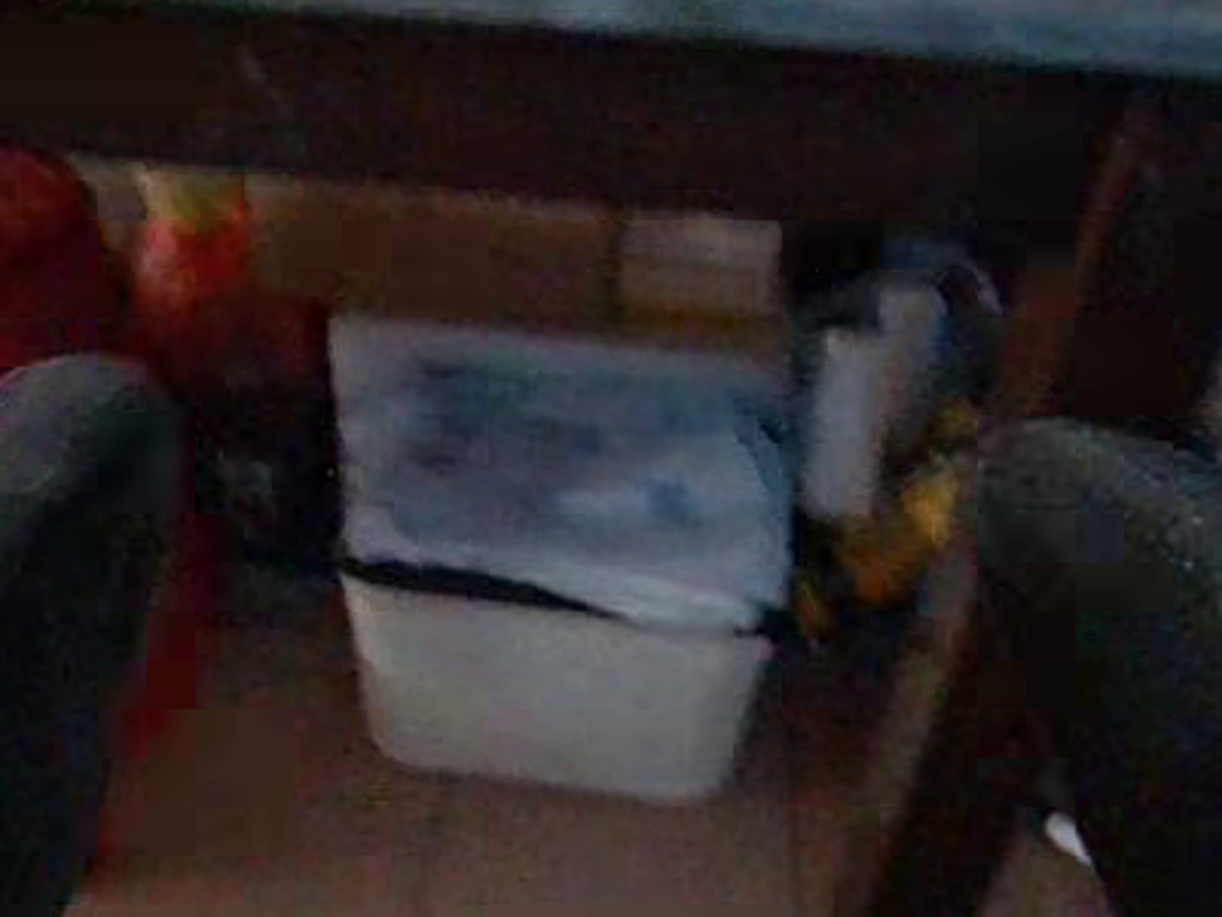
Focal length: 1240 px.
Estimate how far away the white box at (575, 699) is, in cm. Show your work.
Real span ≈ 28.7 cm
Endpoints: (363, 666), (743, 726)
Apparent span = √((743 - 363)² + (726 - 666)²) = 385 px
Distance from the camera = focal length × real span / apparent span = 1240 × 28.7 / 385 = 92.4 cm
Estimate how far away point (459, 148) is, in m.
0.478
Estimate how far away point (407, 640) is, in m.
0.903
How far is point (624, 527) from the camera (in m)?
0.864
